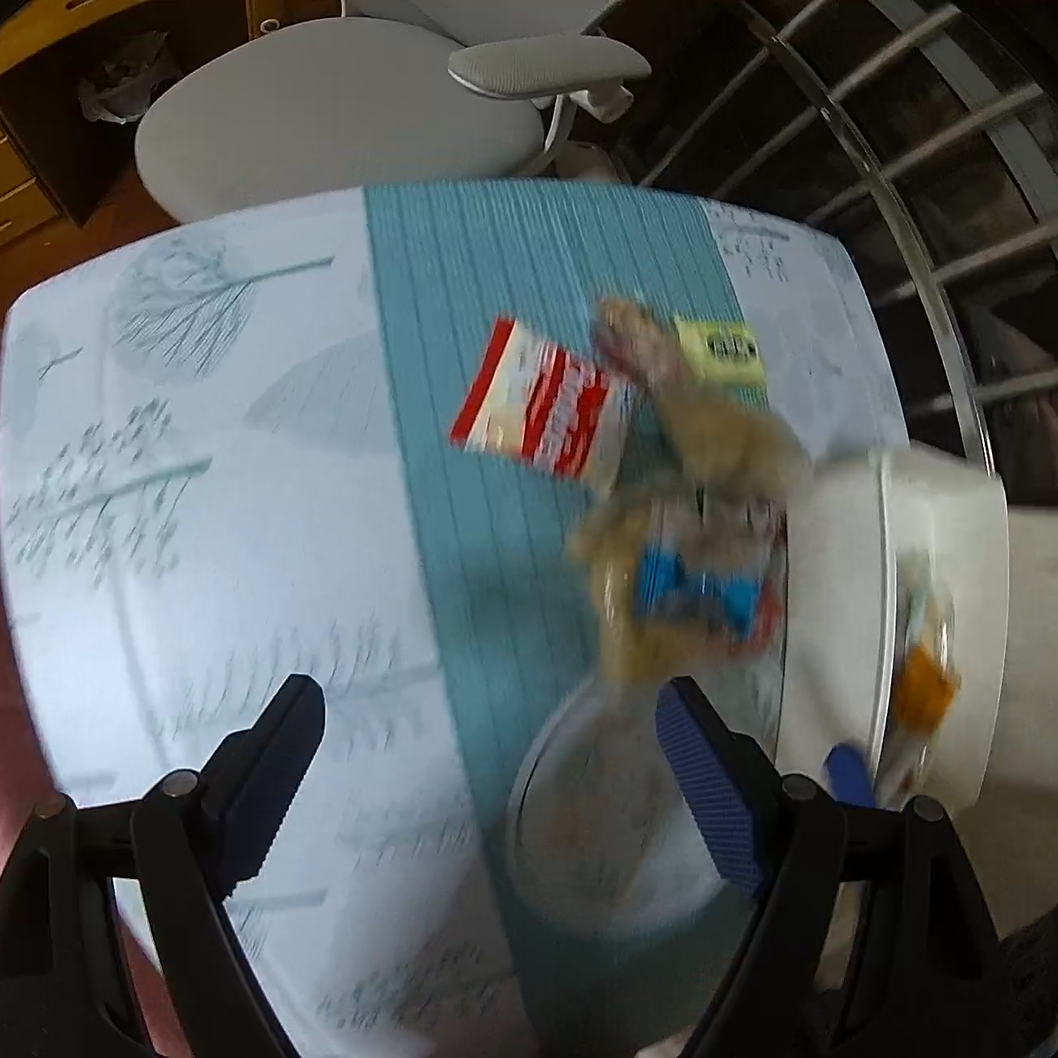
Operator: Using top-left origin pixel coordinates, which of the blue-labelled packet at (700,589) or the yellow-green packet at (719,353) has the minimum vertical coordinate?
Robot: the yellow-green packet
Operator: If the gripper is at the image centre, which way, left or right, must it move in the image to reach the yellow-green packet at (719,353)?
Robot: right
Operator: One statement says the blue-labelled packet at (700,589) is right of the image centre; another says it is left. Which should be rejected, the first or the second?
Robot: the second
